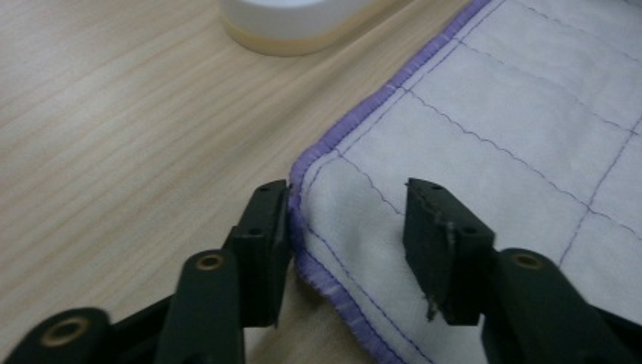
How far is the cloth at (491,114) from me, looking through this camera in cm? 13.8 cm
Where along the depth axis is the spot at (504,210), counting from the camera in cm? 11.7 cm
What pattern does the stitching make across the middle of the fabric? A grid of squares
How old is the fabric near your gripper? I can't tell its age from the photo.
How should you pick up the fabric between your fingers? Pinch its corner gently and lift slowly
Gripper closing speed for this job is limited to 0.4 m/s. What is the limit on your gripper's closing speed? 0.4 m/s
